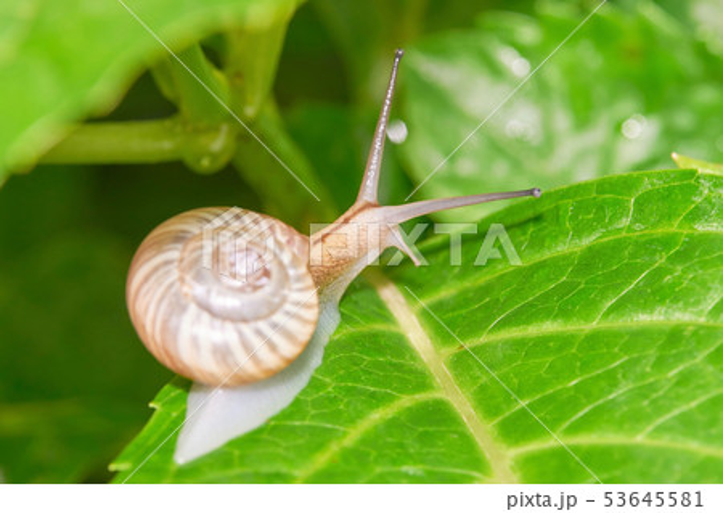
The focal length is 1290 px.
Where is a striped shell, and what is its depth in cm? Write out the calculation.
Position in the image: (224, 295)
Endpoints: (129, 279), (317, 312)
Size in pixels = sqrt((317 - 129)^2 + (312 - 279)^2) = 191 px
True size: about 1.7 cm
Distance = focal length * true size / size in pixels = 1290 * 1.7 / 191 = 11.5 cm
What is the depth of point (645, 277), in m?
0.108
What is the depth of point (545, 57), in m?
0.148
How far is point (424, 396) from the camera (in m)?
0.107
